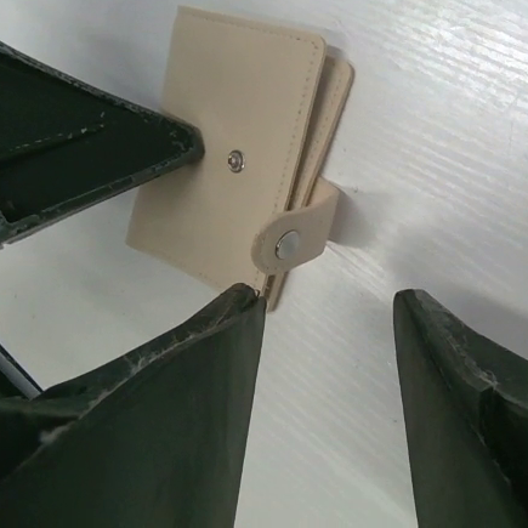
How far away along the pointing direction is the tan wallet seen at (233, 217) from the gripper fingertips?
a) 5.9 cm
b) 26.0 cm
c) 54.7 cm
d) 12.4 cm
a)
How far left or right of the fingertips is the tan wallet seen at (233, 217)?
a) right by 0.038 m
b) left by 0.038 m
b)
